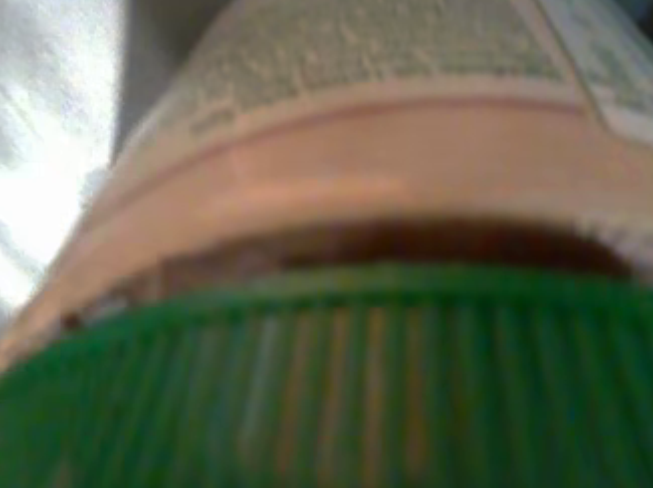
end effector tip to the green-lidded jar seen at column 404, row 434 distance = 61 millimeters
